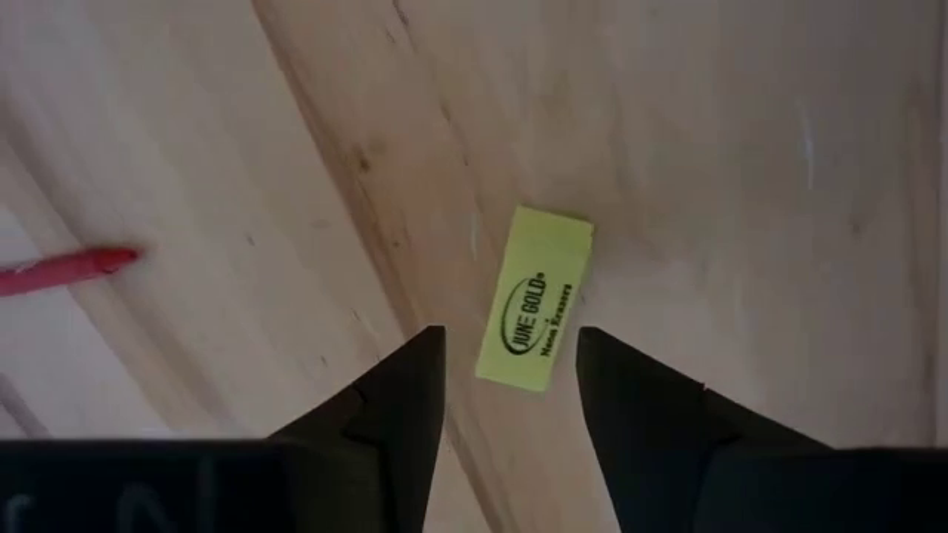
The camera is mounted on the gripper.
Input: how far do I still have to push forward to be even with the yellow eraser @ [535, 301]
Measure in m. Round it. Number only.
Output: 0.02
